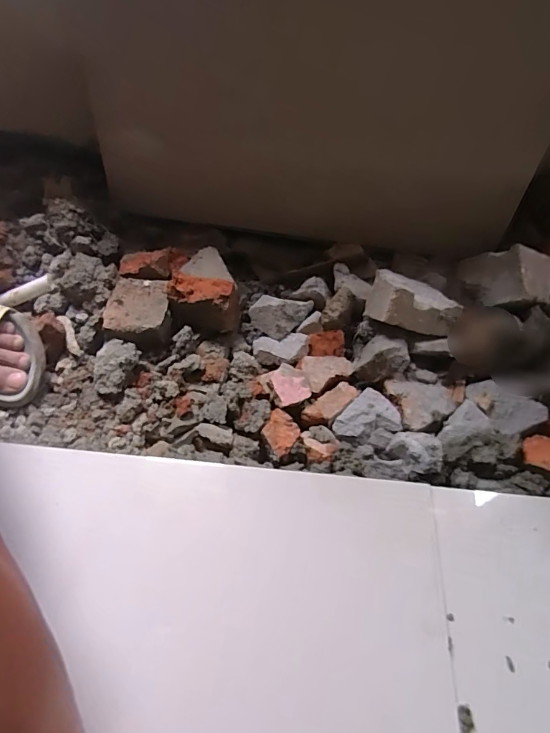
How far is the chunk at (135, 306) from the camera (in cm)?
55.8
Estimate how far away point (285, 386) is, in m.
0.509
